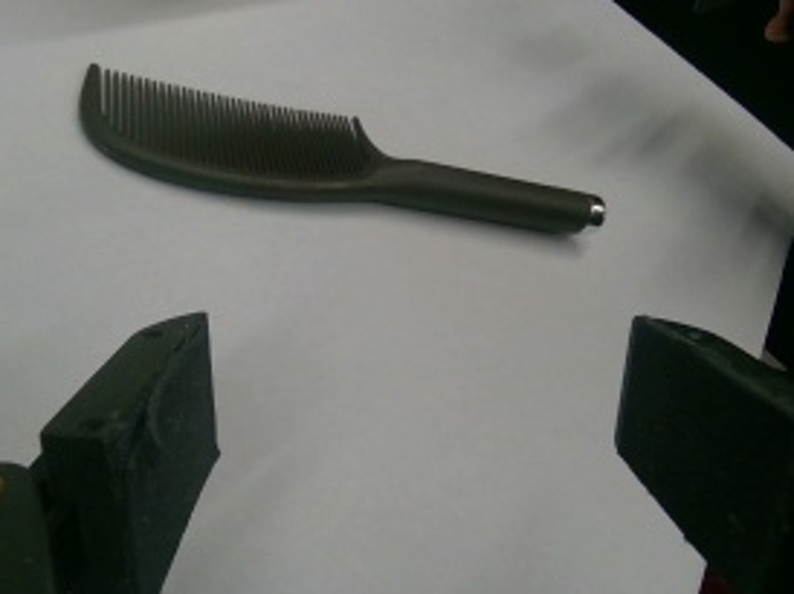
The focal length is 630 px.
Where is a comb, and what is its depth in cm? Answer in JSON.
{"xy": [320, 149], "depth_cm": 24.4}
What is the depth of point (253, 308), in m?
0.197
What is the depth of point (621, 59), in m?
0.455
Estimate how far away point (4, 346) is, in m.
0.157
